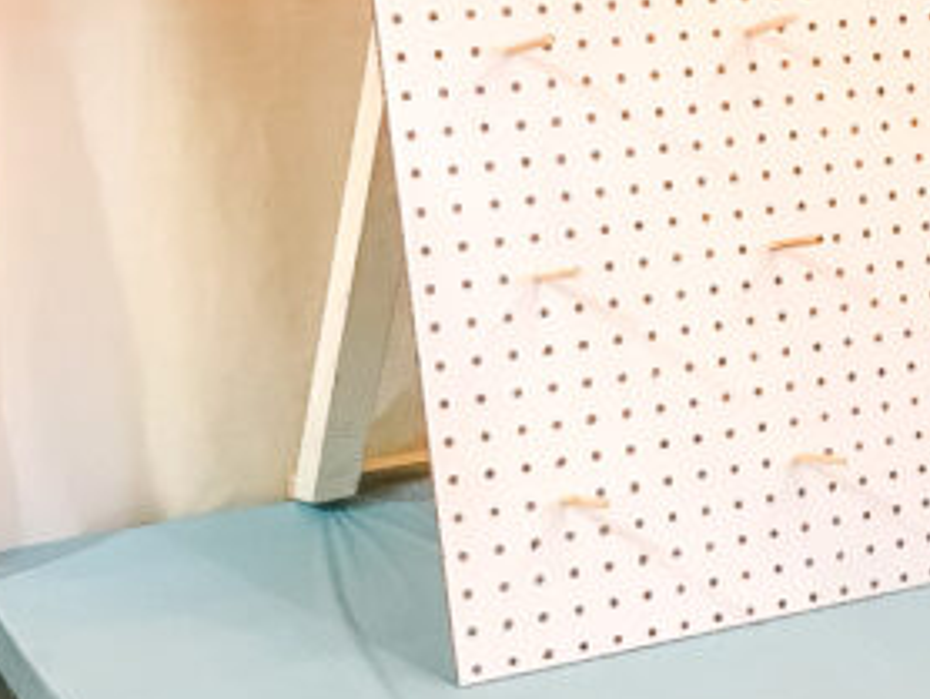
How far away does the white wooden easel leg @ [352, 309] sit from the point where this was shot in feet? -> 8.5 ft
